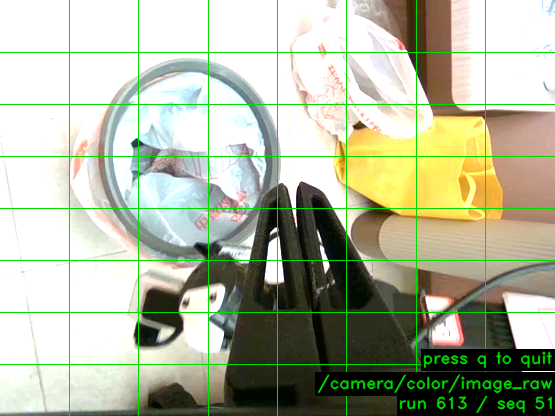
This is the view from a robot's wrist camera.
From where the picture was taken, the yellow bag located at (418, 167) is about 0.90 metres away.
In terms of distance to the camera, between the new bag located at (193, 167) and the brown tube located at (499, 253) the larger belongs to the brown tube.
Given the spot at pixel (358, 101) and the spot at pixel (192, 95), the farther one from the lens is the spot at pixel (358, 101).
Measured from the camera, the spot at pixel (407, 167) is 0.92 metres away.
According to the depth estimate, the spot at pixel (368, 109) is 0.79 metres from the camera.
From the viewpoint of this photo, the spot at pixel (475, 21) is 0.74 metres away.
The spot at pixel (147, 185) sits 0.54 metres from the camera.
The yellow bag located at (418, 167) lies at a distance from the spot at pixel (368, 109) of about 0.21 metres.
